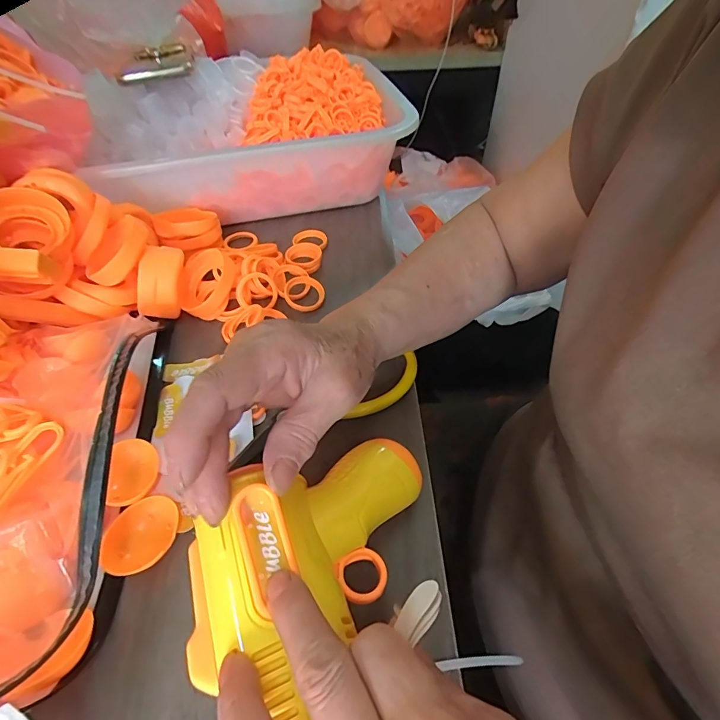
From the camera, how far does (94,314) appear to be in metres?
0.333

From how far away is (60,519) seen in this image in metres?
0.213

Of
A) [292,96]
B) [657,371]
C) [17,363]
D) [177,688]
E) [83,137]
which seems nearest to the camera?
[657,371]

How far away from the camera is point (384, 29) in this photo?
888mm

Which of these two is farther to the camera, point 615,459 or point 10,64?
point 10,64

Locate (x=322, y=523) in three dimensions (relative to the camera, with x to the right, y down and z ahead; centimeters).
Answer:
(-1.9, 8.3, 21.6)

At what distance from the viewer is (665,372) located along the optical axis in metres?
0.173

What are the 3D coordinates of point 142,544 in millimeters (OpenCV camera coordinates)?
(-120, 102, 235)

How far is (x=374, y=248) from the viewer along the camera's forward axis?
16.80 inches

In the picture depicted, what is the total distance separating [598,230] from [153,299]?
30.9 centimetres

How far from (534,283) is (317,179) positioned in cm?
23.8

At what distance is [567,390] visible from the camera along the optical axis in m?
0.215

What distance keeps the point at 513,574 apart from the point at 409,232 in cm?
43.4

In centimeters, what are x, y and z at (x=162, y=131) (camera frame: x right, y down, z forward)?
(-20.8, -24.1, 44.9)

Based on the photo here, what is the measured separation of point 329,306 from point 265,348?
0.651 ft

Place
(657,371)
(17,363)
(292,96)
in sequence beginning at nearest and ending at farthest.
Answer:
1. (657,371)
2. (17,363)
3. (292,96)

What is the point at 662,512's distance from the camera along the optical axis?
0.536 ft

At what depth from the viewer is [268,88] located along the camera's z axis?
48.2 cm

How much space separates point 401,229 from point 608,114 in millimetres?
360

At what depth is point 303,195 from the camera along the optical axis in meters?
0.452

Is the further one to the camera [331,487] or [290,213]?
[290,213]

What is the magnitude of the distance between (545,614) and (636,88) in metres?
0.281

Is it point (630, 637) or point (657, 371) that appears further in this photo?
point (630, 637)
